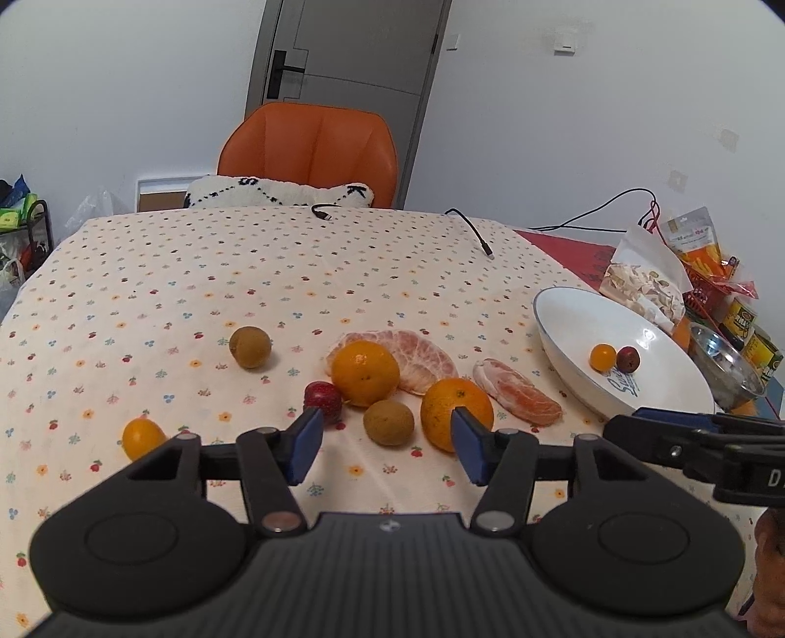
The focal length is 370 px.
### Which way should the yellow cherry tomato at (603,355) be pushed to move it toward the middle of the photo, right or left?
Left.

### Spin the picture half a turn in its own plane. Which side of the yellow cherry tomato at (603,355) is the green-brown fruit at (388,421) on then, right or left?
Right.

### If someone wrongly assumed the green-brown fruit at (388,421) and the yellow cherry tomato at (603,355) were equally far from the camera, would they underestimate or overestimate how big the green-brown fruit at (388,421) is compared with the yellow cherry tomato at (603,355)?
Overestimate.

